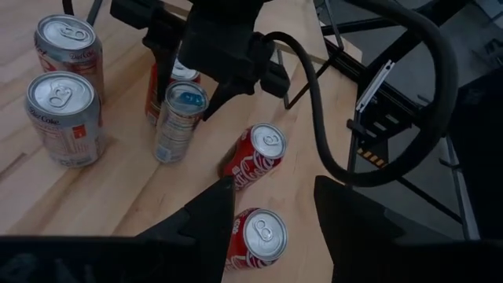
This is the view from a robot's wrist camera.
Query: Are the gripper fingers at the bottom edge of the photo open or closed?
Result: They are open.
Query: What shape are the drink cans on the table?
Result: The drink cans are cylinders with round, flat tops.
Query: Is the blue-tab can near [179, 118] to your left, gripper-wise?
Result: yep
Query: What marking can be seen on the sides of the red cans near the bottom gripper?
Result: The red cans have white lettering on their sides.
